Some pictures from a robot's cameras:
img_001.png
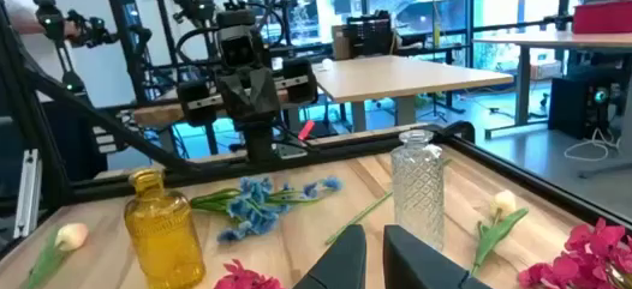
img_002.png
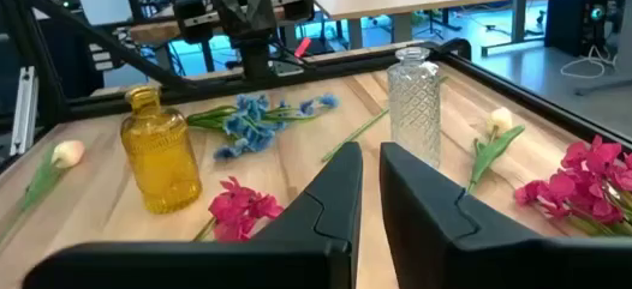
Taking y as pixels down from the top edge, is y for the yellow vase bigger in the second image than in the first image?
No
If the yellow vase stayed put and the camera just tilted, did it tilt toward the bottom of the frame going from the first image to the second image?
Yes
